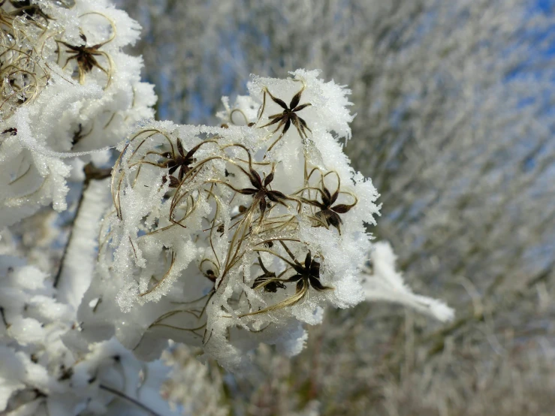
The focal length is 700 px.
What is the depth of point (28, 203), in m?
0.14
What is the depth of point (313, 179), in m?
0.14
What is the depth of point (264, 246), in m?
0.13
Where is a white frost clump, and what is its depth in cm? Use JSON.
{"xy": [235, 227], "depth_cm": 13.4}
